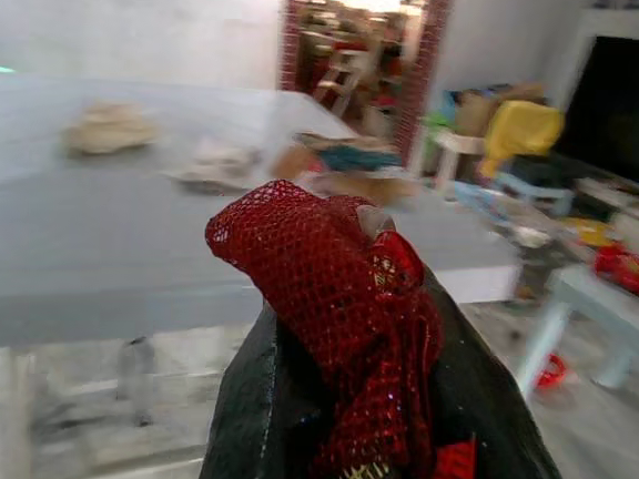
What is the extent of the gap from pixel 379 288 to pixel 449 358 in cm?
1.3

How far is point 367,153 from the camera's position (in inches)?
22.45

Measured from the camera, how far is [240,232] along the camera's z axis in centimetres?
7.1

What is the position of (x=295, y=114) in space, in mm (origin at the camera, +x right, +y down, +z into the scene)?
(-47, -245, 888)

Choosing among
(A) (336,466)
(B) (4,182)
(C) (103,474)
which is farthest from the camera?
(C) (103,474)

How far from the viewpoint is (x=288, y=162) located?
0.533m

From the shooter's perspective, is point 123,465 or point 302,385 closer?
point 302,385

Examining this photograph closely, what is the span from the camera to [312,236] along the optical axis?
65mm

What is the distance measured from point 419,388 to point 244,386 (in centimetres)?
2.4

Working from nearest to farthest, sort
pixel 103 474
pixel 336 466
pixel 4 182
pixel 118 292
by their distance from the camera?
pixel 336 466 → pixel 118 292 → pixel 4 182 → pixel 103 474

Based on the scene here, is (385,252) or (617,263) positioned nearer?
(385,252)

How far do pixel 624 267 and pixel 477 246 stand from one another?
0.701m

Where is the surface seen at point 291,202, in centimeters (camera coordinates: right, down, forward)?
(-0.5, -0.6, 7.4)

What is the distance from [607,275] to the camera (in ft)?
3.286

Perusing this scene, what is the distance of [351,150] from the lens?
57.2 centimetres

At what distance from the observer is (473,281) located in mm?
438

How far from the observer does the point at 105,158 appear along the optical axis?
53.9cm

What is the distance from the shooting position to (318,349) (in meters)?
0.062

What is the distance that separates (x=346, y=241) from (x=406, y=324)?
1.5cm

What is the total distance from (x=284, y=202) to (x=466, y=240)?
43.8cm

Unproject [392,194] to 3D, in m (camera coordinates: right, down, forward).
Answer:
(0.087, -0.053, 0.541)

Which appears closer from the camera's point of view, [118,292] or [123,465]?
[118,292]
